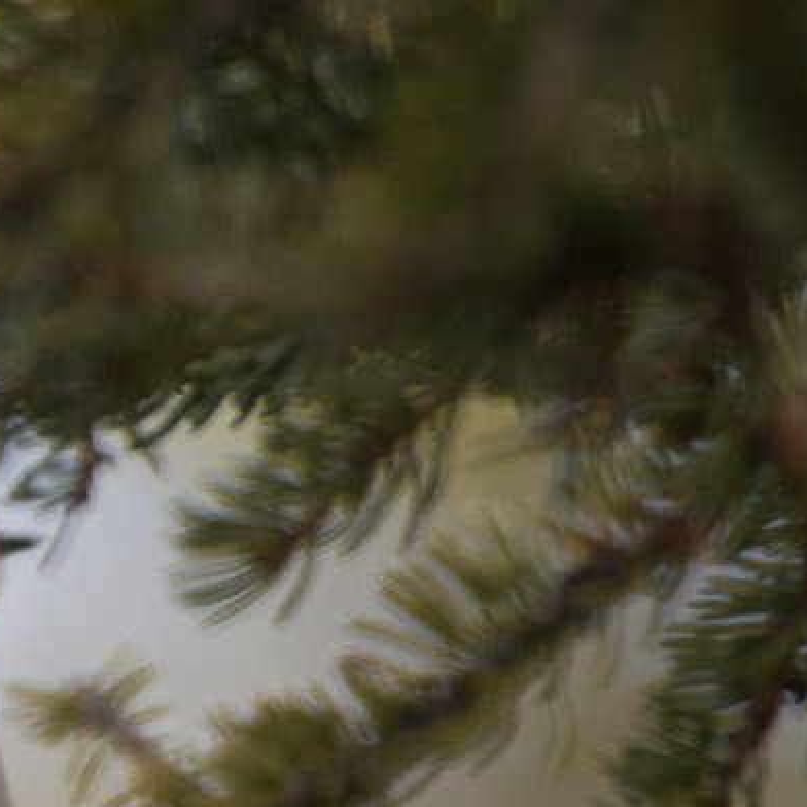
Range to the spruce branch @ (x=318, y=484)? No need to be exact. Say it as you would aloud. Twenty-eight centimetres.
